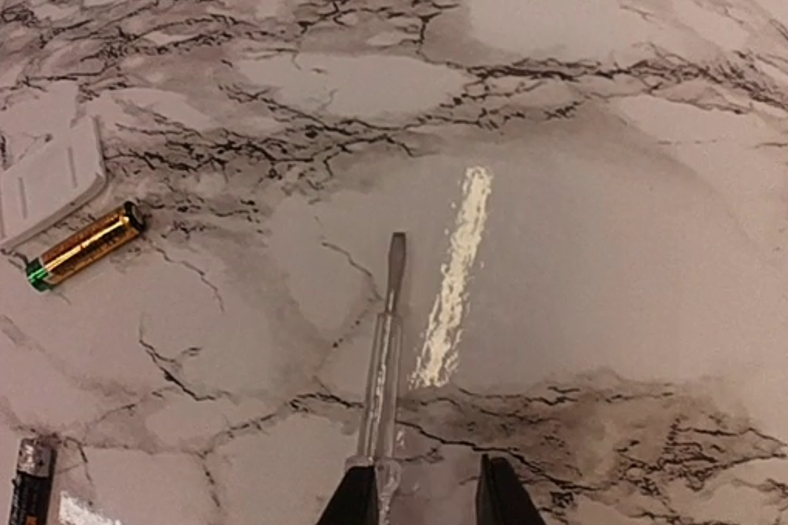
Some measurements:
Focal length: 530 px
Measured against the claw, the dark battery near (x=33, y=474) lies left.
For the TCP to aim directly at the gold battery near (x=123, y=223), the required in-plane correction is 3 inches left and 1 inch up.
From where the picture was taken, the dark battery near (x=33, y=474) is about 4 inches away.
